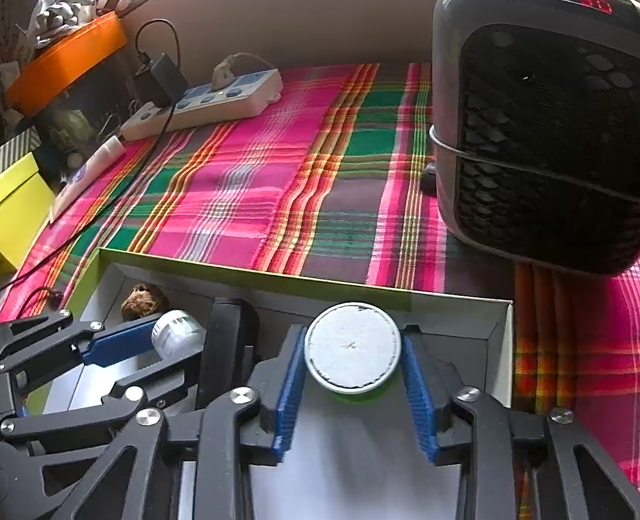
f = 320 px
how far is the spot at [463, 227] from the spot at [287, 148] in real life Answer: approx. 6.6 in
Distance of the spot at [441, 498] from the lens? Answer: approx. 3.6 in
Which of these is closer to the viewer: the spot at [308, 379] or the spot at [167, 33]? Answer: the spot at [308, 379]
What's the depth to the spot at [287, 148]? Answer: approx. 9.9 in
